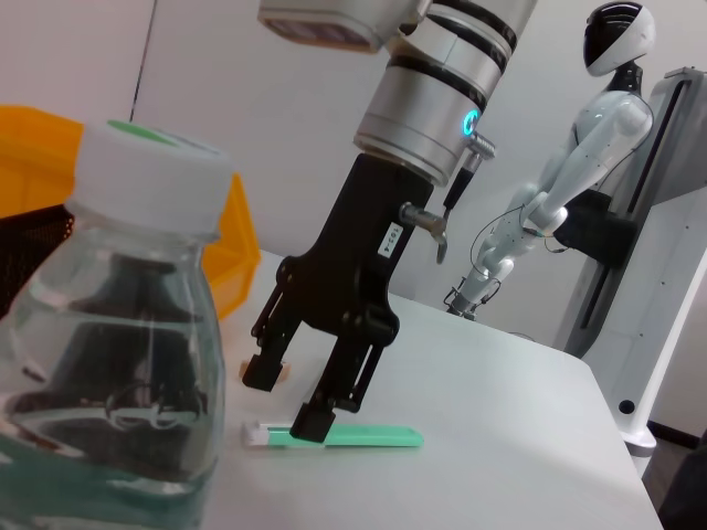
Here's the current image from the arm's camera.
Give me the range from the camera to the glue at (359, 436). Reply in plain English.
41 cm from the camera.

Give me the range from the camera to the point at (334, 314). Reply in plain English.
34 cm from the camera.

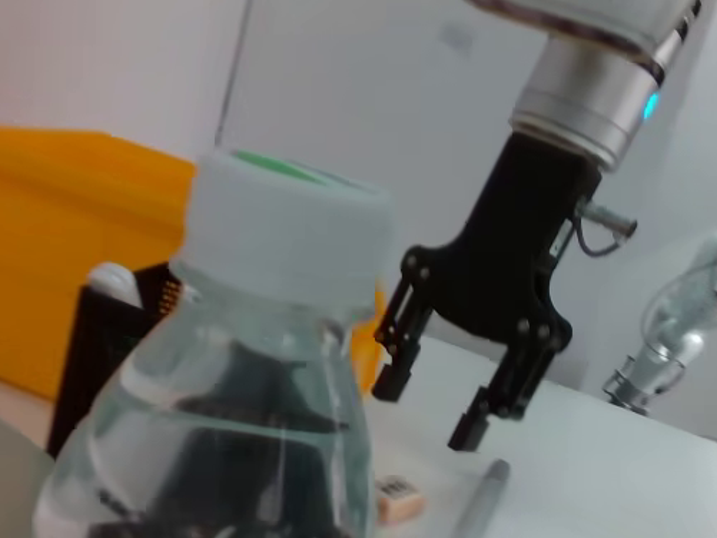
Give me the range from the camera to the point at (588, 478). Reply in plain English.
56 cm from the camera.

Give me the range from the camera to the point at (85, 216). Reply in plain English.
41 cm from the camera.

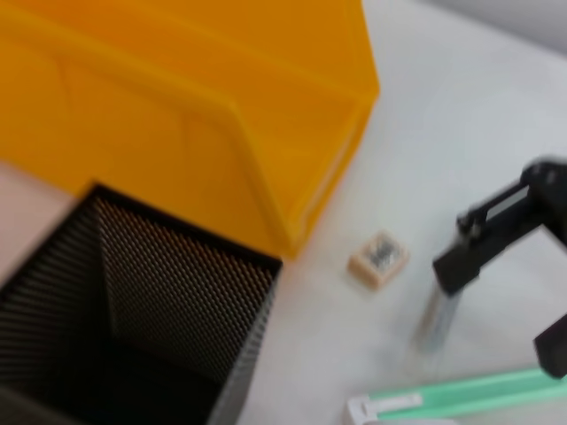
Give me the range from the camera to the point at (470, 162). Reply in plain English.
40 cm from the camera.

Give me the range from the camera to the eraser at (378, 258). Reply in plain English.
31 cm from the camera.

